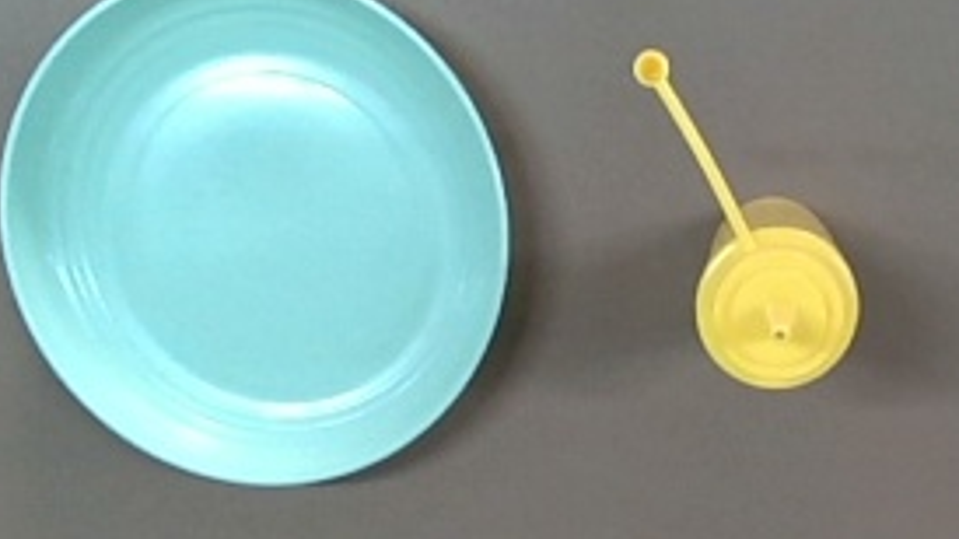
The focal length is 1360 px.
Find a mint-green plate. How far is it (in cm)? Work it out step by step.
Position in the image: (253, 190)
Endpoints: (1, 224), (505, 224)
Apparent span = 505 - 1 = 504 px
Physical span ≈ 19.7 cm
Depth = focal length * physical span / apparent span = 1360 * 19.7 / 504 = 53.2 cm
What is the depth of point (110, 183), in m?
0.534
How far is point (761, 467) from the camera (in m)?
0.552
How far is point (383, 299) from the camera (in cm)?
54.0
